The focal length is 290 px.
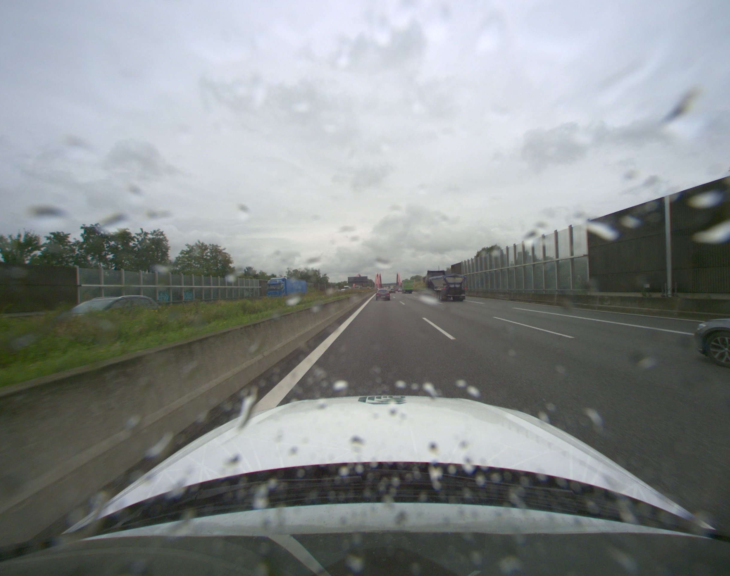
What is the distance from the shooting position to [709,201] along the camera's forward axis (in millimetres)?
12999

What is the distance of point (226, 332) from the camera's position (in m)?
4.55

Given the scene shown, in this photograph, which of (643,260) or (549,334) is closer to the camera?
(549,334)

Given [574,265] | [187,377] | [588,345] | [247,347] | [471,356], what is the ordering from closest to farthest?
[187,377]
[247,347]
[471,356]
[588,345]
[574,265]

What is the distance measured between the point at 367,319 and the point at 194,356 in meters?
10.7

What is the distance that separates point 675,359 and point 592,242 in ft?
62.0

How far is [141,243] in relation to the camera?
52.3 meters

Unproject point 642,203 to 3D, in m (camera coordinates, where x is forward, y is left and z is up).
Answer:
(16.40, -16.50, 4.95)

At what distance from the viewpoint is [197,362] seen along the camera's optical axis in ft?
12.4

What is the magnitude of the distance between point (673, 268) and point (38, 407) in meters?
21.8

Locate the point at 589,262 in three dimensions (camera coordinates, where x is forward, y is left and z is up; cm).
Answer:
(2101, -1694, 189)

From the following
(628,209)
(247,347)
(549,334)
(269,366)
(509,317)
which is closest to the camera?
(247,347)

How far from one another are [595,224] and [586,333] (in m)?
16.1

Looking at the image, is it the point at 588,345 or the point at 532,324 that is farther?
the point at 532,324

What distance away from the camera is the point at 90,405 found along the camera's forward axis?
96.2 inches

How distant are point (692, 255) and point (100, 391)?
2196 cm

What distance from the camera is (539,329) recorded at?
9.78m

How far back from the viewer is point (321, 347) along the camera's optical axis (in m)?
7.50

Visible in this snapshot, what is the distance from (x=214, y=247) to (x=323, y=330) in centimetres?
5759

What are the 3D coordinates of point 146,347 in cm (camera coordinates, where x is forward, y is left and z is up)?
(332, 242, -65)

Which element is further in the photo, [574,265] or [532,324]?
[574,265]

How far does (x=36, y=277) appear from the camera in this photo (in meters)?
20.8

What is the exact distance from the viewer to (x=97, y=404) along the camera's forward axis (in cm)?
248
